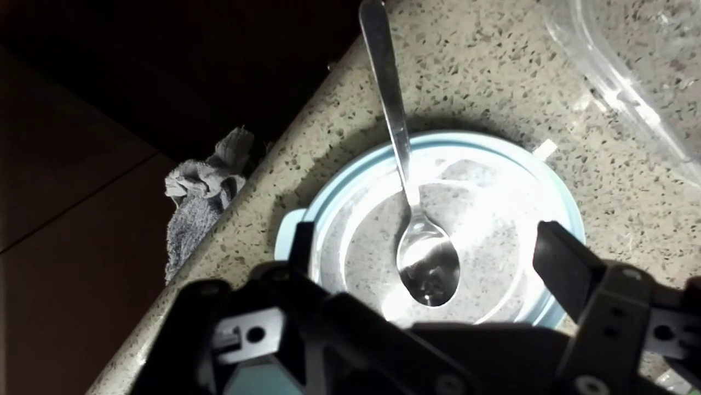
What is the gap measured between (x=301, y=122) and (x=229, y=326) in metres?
0.157

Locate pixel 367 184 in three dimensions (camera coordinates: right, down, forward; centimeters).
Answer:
(0.9, -0.9, 24.9)

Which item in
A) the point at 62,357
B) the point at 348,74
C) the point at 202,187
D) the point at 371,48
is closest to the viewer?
the point at 371,48

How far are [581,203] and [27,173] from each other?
79.1cm

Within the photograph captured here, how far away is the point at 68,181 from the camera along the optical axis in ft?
2.326

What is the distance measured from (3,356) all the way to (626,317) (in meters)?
0.572

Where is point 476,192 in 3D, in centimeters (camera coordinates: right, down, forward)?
(7.9, -0.4, 25.6)

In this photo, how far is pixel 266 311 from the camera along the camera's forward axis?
11.0 centimetres

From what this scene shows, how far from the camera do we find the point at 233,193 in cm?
33.3

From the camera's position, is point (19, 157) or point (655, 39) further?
point (19, 157)

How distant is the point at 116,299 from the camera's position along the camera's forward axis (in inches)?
23.02

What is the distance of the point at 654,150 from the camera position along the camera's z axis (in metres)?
0.250

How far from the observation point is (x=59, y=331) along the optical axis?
1.615ft

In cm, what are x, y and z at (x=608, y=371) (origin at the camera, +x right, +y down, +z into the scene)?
(4.6, 3.1, 7.3)

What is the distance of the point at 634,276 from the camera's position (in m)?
0.115

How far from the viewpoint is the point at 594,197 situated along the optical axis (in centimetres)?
26.1

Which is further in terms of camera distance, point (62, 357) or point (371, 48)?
point (62, 357)

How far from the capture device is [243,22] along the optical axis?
979mm

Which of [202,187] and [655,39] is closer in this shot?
[655,39]

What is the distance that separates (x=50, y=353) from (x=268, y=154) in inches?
16.48

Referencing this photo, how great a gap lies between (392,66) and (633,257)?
0.217 metres

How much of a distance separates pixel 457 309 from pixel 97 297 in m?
0.520

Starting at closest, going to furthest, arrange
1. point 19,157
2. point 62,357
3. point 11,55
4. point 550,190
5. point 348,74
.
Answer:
1. point 348,74
2. point 550,190
3. point 62,357
4. point 19,157
5. point 11,55
